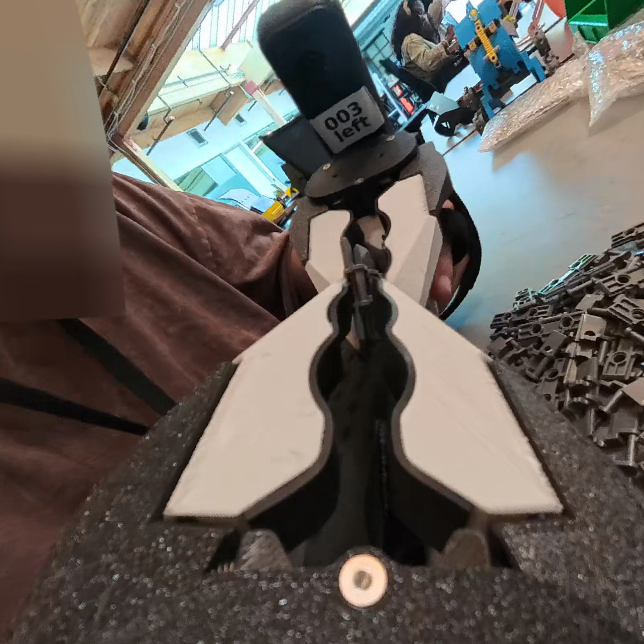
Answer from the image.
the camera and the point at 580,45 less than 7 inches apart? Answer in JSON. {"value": false}
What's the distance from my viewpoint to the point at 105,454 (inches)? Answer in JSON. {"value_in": 11.3}
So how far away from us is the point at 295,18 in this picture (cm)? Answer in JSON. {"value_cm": 19.3}
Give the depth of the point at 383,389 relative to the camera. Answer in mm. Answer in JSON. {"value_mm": 273}
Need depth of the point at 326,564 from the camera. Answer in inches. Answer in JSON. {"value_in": 7.6}
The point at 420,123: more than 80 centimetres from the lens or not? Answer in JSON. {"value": true}
